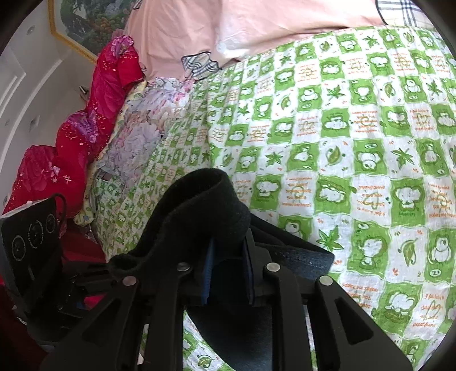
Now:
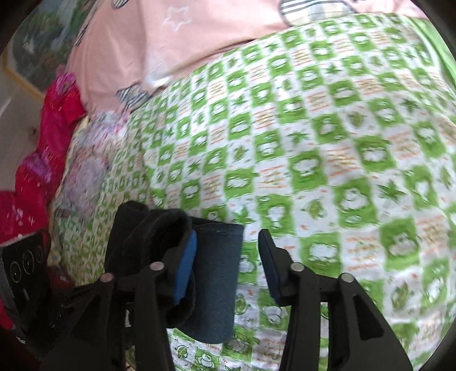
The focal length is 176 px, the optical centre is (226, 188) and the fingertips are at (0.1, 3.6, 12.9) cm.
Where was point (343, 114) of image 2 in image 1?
[445, 144]
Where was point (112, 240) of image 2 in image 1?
[153, 218]
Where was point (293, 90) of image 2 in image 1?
[397, 97]
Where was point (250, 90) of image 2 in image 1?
[348, 83]
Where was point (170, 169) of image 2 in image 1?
[241, 154]
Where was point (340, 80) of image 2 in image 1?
[441, 103]
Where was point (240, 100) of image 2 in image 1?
[337, 92]
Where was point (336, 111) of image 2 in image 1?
[439, 139]
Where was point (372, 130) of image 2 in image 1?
out of view
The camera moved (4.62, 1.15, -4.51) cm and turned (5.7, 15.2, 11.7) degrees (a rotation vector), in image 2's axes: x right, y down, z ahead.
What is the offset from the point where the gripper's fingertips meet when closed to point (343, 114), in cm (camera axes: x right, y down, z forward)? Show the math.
Same point in image 1: (445, 144)
Lens distortion: too large to triangulate
Depth ≈ 16.3 cm
Right of the camera ≈ 14.1 cm
Down from the camera ≈ -8.9 cm
Offset = (right, down, depth) - fingertips = (14.1, -8.9, 16.3) - (0.1, 3.6, 12.9) = (14.0, -12.5, 3.4) cm
Is that point where the fingertips would close? no
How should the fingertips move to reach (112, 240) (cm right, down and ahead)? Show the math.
Same point in image 1: (153, 218)
Lens distortion: too large to triangulate
Depth ≈ 25.0 cm
Right of the camera ≈ -19.9 cm
Down from the camera ≈ 9.1 cm
Offset = (right, down, depth) - fingertips = (-19.9, 9.1, 25.0) - (0.1, 3.6, 12.9) = (-20.0, 5.5, 12.1) cm
Is that point where the fingertips would close? no
